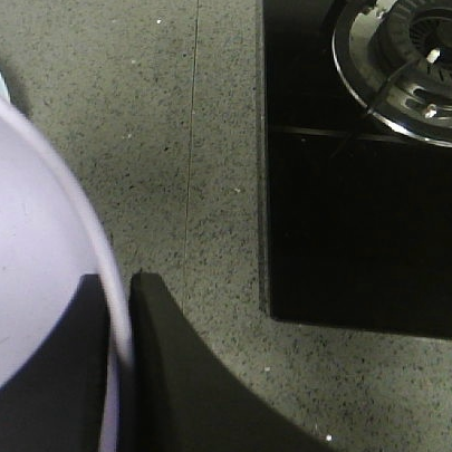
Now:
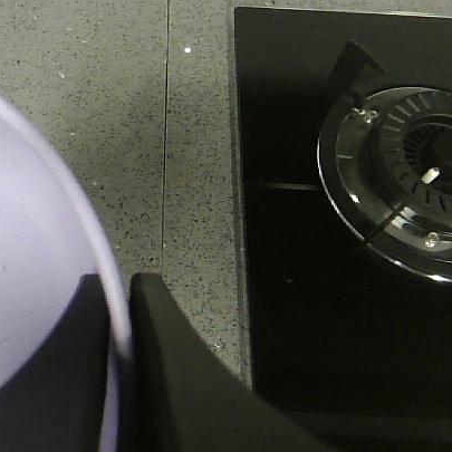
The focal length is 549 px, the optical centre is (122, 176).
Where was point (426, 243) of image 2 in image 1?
[426, 115]
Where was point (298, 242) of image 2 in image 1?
[312, 111]
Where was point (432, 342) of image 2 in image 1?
[428, 191]
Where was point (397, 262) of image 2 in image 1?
[399, 129]
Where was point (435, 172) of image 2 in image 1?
[437, 52]
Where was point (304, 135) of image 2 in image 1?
[320, 28]
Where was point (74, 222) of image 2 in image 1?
moved
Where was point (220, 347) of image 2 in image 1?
[241, 188]
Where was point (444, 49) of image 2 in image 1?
out of view
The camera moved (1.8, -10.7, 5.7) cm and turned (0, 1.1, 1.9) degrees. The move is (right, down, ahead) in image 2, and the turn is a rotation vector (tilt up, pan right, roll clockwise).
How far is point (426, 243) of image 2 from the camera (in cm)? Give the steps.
Match in image 1: (426, 115)
Lens distortion: small
Corrected for the turn = (426, 115) rotated by (0, -1.1, -1.9) degrees = (410, 106)
Parallax in y = 106 − 243 = -137 px
Pixels from centre = 106 − 176 = -70 px
Depth = (focal length × move down − pixels from centre × move ahead) ÷ parallax = (549 × (-10.7) − (-70) × 5.7) ÷ (-137) = (-5874.3 − (-399)) ÷ (-137) = -5475.3 ÷ (-137) = 40.0 cm
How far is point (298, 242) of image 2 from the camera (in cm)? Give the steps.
Match in image 1: (312, 111)
Lens distortion: small
Corrected for the turn = (312, 111) rotated by (0, -1.1, -1.9) degrees = (298, 105)
Parallax in y = 105 − 242 = -137 px
Pixels from centre = 105 − 176 = -71 px
Depth = (focal length × move down − pixels from centre × move ahead) ÷ parallax = (549 × (-10.7) − (-71) × 5.7) ÷ (-137) = (-5874.3 − (-404.7)) ÷ (-137) = -5469.6 ÷ (-137) = 39.9 cm
